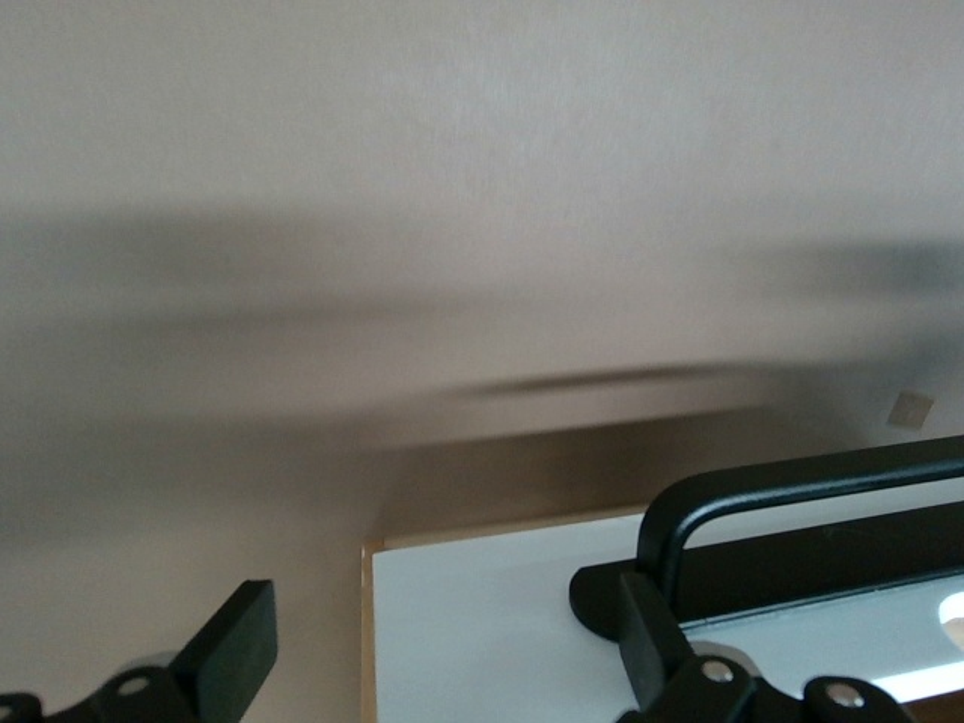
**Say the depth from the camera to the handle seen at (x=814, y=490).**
Approximately 19.4 cm

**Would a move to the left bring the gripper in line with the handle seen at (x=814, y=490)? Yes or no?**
No

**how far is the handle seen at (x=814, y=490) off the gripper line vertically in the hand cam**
Up 1.9 cm

